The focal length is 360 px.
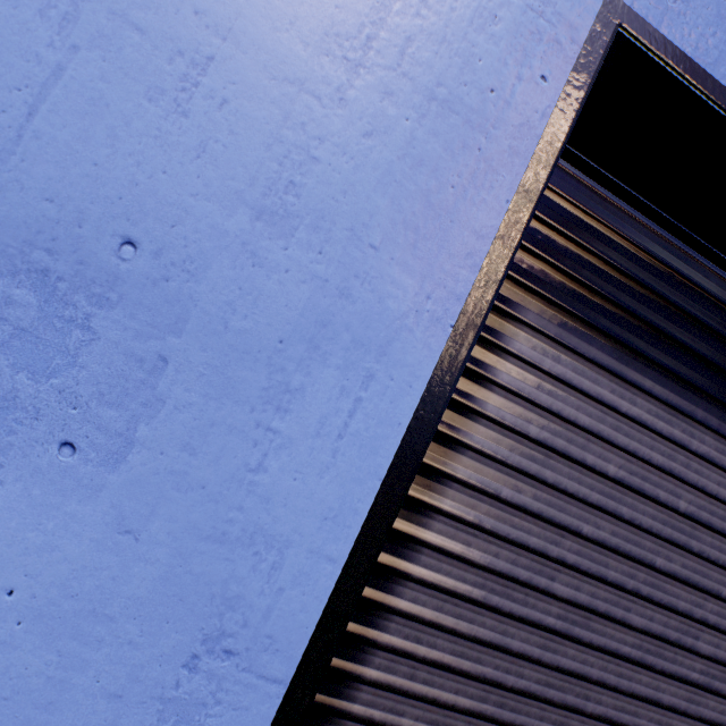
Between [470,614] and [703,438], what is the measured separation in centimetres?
132

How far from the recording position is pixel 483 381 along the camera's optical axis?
4.69ft

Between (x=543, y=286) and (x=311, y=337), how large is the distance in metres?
1.04

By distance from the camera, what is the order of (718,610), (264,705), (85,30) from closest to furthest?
(85,30) < (264,705) < (718,610)

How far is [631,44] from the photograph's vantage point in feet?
3.78

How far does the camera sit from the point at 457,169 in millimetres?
1034

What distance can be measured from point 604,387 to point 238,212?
1553 millimetres

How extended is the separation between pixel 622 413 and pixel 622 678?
1.17m

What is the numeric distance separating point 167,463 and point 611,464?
1.70 meters

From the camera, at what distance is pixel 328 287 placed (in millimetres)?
967

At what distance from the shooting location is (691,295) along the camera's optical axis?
162 centimetres

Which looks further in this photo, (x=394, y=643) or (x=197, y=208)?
(x=394, y=643)

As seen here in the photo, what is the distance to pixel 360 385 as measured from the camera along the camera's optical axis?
0.99m

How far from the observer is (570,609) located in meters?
1.53

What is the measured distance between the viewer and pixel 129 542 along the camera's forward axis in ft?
2.90

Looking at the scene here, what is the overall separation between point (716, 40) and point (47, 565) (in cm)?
249

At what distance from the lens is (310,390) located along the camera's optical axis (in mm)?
963

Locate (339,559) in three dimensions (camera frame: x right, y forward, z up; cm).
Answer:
(-6, 99, -54)

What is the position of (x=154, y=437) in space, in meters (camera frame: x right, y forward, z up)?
(-0.51, 0.89, -0.18)

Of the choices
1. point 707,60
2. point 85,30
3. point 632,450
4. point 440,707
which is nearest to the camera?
point 85,30

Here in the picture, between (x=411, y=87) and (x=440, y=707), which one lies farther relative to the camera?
(x=440, y=707)

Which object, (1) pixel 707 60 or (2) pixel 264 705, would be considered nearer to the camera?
(2) pixel 264 705

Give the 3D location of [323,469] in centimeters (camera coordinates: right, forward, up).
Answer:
(-11, 97, -28)
